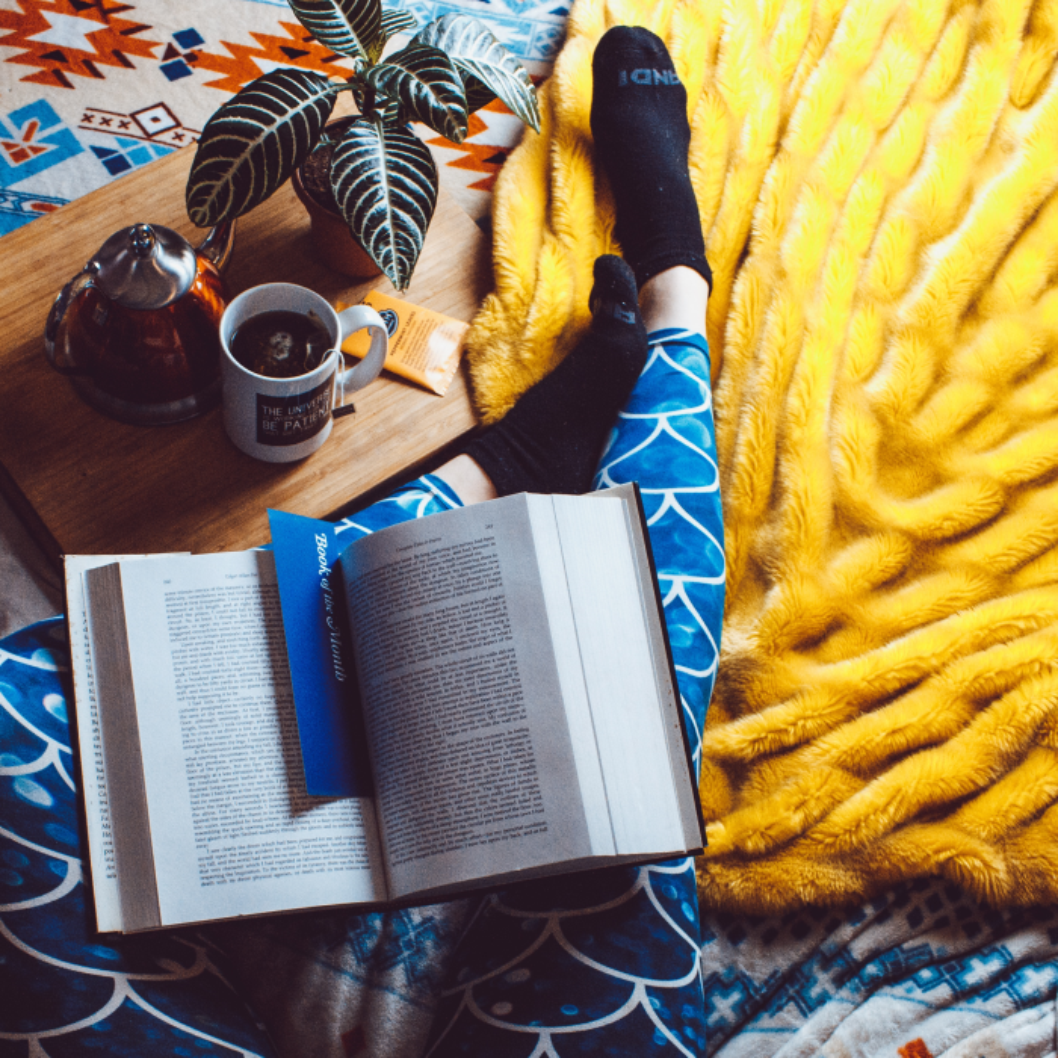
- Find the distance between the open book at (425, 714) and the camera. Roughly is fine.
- 0.73 m
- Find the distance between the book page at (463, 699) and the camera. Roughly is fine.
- 0.72 m
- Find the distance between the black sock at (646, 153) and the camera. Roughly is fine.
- 1.06 m
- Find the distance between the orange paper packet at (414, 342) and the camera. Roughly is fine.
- 0.91 m
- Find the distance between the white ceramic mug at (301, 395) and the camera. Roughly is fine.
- 0.76 m
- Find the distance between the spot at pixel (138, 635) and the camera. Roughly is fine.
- 0.73 m
